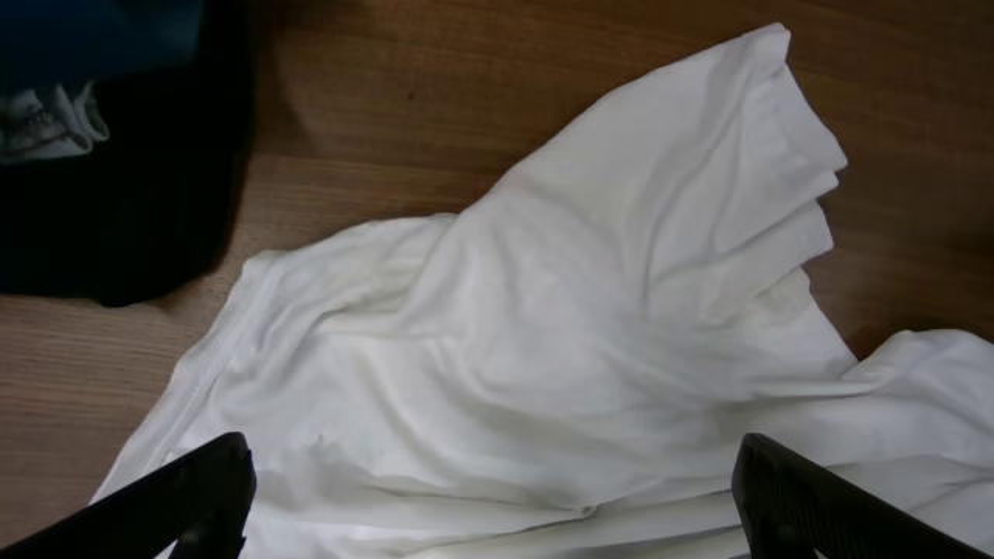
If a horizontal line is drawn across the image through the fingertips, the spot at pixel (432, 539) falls below it.
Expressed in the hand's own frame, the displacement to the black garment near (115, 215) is 158 mm to the left, 6 mm up and 127 mm forward.
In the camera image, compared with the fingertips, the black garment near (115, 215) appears higher.
